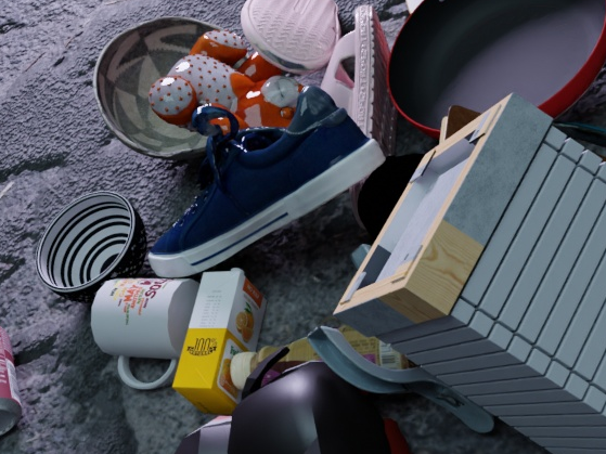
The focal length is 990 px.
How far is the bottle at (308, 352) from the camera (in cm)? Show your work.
Edges: (233, 362), (413, 365)
Real size parallel to the image plane ≈ 15.3 cm
Size in pixels = √((413 - 233)² + (365 - 362)²) = 180 px
Depth = focal length × real size / size in pixels = 990 × 15.3 / 180 = 84.2 cm
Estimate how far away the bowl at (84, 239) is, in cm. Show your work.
Edges: (35, 247), (146, 247)
Real size parallel to the image plane ≈ 11.6 cm
Size in pixels = 146 - 35 = 111 px
Depth = focal length × real size / size in pixels = 990 × 11.6 / 111 = 103.5 cm
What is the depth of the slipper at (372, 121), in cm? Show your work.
Edges: (356, 6), (379, 219)
Real size parallel to the image plane ≈ 20.9 cm
Size in pixels = √((379 - 356)² + (219 - 6)²) = 214 px
Depth = focal length × real size / size in pixels = 990 × 20.9 / 214 = 96.7 cm
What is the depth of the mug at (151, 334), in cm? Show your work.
Edges: (144, 278), (144, 390)
Real size parallel to the image plane ≈ 10.8 cm
Size in pixels = 390 - 278 = 112 px
Depth = focal length × real size / size in pixels = 990 × 10.8 / 112 = 95.5 cm
